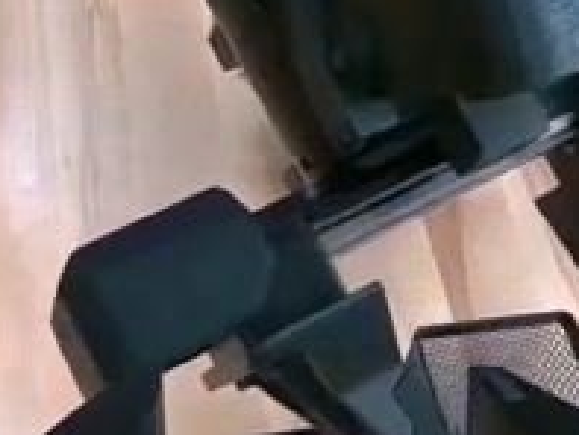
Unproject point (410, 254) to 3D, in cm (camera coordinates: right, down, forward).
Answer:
(5.4, 1.7, 43.6)

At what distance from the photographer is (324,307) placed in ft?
0.67

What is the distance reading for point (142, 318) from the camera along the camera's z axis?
0.18 m

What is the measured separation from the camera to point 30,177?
436mm

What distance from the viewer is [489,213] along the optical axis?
457 millimetres

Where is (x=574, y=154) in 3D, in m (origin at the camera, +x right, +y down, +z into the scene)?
(0.073, -0.016, 0.249)

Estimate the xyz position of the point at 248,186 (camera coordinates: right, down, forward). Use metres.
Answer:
(-0.020, -0.014, 0.449)

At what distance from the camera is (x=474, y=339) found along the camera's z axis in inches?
11.72

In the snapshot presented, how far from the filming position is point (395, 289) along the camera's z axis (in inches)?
16.68

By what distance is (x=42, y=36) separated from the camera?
491 mm

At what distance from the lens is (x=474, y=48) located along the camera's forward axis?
17.4cm

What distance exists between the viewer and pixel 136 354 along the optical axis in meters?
0.18
